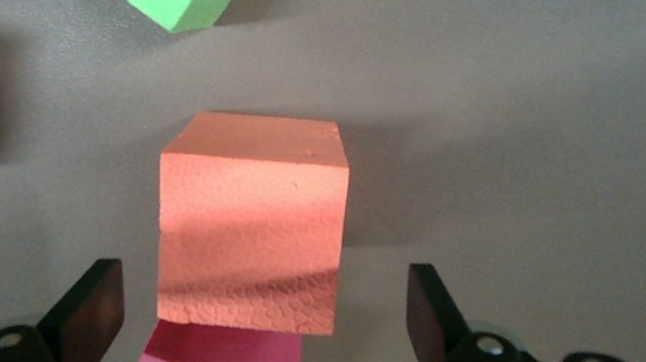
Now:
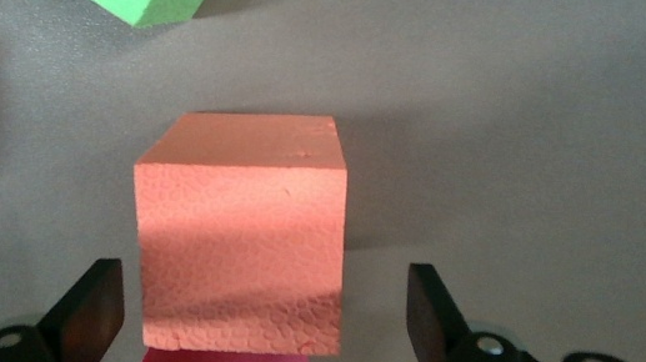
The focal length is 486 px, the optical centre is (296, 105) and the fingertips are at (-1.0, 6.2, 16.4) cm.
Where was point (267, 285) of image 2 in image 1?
[272, 268]
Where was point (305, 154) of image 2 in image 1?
[312, 152]
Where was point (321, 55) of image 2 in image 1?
[329, 66]
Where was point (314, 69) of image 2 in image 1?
[321, 78]
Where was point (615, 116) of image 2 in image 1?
[592, 137]
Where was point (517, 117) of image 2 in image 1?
[504, 132]
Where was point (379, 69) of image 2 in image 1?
[380, 81]
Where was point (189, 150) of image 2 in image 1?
[209, 143]
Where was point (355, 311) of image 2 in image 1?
[346, 305]
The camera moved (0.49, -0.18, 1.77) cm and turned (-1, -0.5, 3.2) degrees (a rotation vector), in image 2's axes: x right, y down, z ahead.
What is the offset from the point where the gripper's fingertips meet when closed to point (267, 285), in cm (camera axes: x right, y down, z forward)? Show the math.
Same point in image 1: (272, 268)
Lens distortion: small
With the camera's turn undone = (272, 268) rotated by (1, 0.5, -3.2) degrees = (285, 260)
Disparity in y = 260 − 285 = -25 px
Pixels from centre = 260 − 105 = 155 px
Depth = (focal length × move down − pixels from centre × move ahead) ÷ disparity = (486 × (-0.18) − 155 × 1.77) ÷ (-25) = (-87.48 − 274.35) ÷ (-25) = -361.83 ÷ (-25) = 14.5 cm
Right of the camera = (x − centre x) × depth ÷ focal length = (267 − 296) × 14.5 ÷ 486 = -0.9 cm
Down from the camera = (y − centre y) × depth ÷ focal length = (285 − 105) × 14.5 ÷ 486 = 5.4 cm
Offset = (right, down, depth) − fingertips = (-0.9, 5.4, 14.5) − (-1.0, 6.2, 16.4) = (0.1, -0.8, -1.9) cm
Between the fingers? yes
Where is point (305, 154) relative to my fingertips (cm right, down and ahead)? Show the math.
Same point in image 1: (312, 152)
Lens distortion: small
With the camera's turn undone = (312, 152) rotated by (1, 0.5, -3.2) degrees = (319, 142)
Disparity in x = 319 − 305 = 14 px
Pixels from centre = 319 − 296 = 23 px
Depth = (focal length × move right − pixels from centre × move ahead) ÷ disparity = (486 × 0.49 − 23 × 1.77) ÷ 14 = (238.14 − 40.71) ÷ 14 = 197.43 ÷ 14 = 14.1 cm
Right of the camera = (x − centre x) × depth ÷ focal length = (305 − 296) × 14.1 ÷ 486 = 0.3 cm
Down from the camera = (y − centre y) × depth ÷ focal length = (154 − 105) × 14.1 ÷ 486 = 1.4 cm
Offset = (right, down, depth) − fingertips = (0.3, 1.4, 14.1) − (-1.0, 6.2, 16.4) = (1.3, -4.8, -2.3) cm
Between the fingers? no
